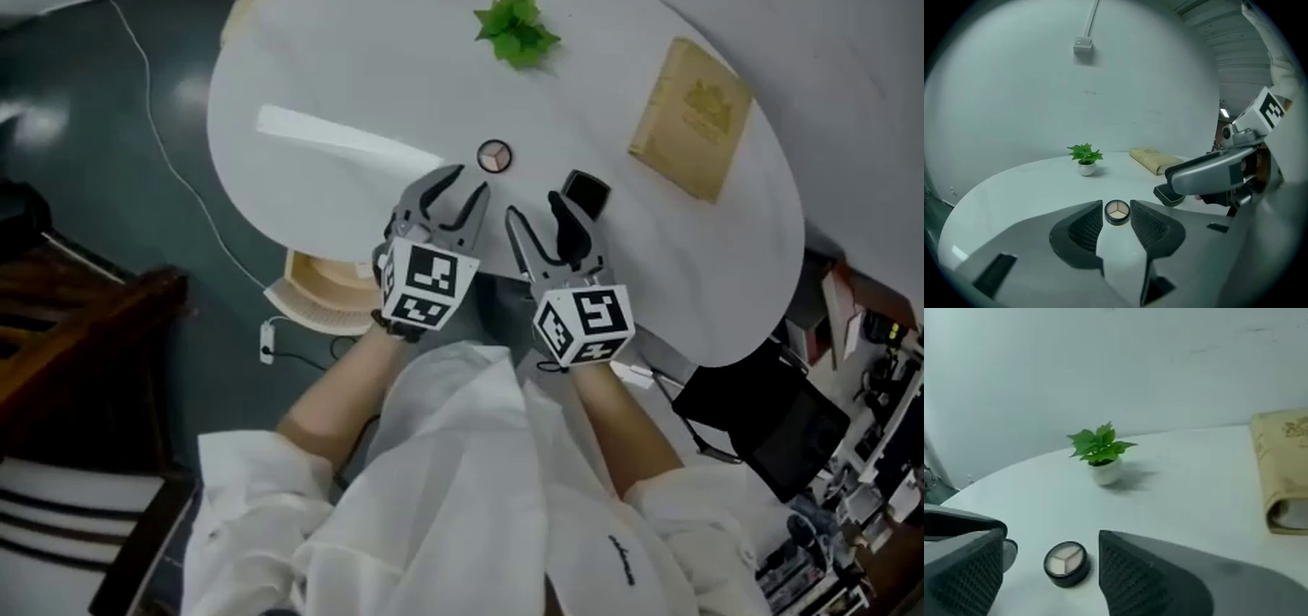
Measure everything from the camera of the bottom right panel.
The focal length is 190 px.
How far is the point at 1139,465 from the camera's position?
38.1 cm

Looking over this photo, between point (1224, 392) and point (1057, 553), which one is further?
point (1224, 392)

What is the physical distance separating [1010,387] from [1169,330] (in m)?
0.616

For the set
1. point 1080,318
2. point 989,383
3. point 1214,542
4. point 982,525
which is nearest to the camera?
point 982,525

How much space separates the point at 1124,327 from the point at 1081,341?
0.126 metres

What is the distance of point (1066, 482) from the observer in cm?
39.4

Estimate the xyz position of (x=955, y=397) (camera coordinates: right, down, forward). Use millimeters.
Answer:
(-1088, -444, 960)

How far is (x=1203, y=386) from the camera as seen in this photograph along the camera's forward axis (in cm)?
40.1

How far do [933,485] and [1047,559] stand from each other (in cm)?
462.4

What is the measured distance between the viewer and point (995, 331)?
0.537 metres

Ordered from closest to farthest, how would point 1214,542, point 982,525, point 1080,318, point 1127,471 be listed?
point 982,525
point 1214,542
point 1127,471
point 1080,318

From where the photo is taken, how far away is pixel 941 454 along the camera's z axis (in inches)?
76.16

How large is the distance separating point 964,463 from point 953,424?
48.1cm

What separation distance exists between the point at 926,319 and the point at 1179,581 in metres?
1.827

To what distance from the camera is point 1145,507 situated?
0.276m

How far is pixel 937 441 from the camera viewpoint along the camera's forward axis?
175.7cm

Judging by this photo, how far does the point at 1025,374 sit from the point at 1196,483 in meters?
0.627

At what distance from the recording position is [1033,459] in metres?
0.576

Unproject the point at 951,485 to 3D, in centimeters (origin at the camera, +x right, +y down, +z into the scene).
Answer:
(-286.1, 52.3, 257.9)

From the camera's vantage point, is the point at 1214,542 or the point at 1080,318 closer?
the point at 1214,542

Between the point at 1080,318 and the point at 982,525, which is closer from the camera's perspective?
the point at 982,525

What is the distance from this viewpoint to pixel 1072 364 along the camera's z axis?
19.62 inches

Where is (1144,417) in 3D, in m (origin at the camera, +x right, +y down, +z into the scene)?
(0.074, -0.111, 0.498)
